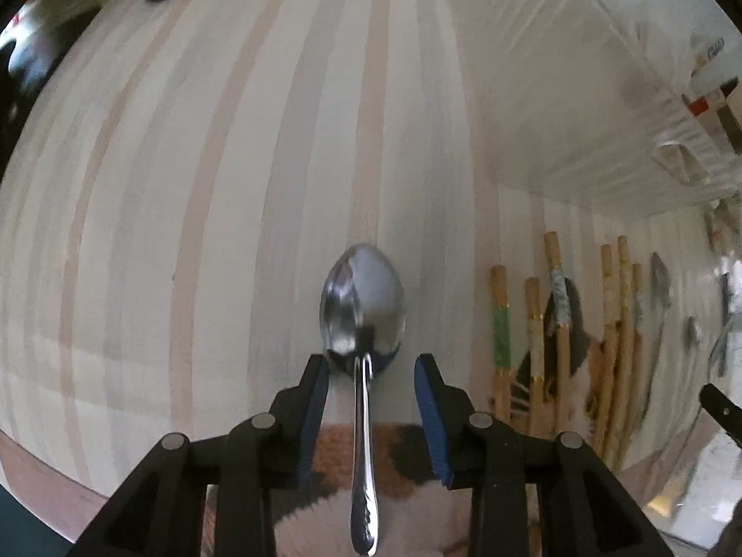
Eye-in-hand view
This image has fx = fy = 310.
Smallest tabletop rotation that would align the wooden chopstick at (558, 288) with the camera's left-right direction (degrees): 87
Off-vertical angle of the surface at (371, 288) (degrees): 79
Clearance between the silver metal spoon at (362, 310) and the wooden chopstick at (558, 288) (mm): 90
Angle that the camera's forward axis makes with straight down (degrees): 12
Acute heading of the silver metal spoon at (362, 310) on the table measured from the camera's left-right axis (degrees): 90
